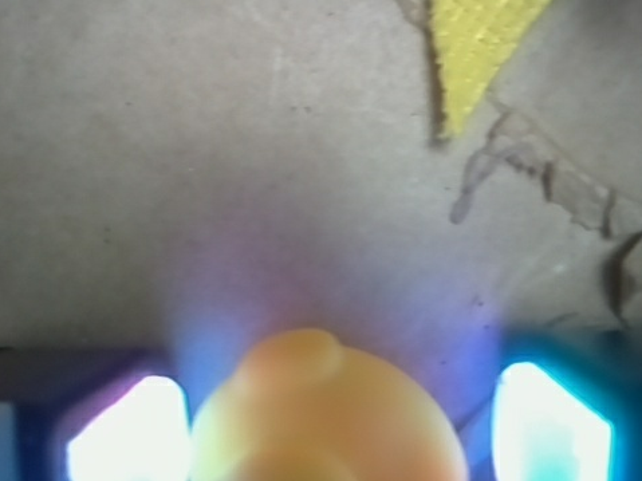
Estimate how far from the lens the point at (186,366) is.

2.5 in.

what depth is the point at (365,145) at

2.4 in.

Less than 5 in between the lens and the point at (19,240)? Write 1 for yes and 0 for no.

1

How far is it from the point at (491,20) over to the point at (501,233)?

1.1 in.

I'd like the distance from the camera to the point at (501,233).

2.4 in.

